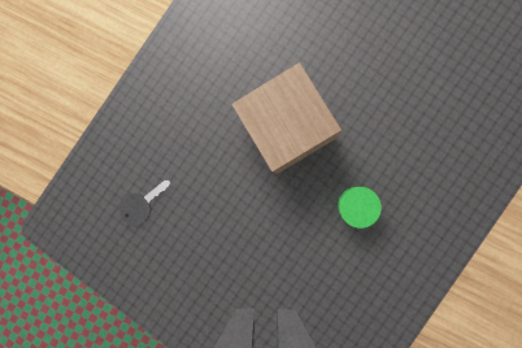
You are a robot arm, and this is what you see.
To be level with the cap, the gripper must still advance 27 centimeters.
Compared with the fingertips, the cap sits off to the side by 7 centimeters right.
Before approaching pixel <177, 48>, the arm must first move 9 centimeters left and 4 centimeters up.
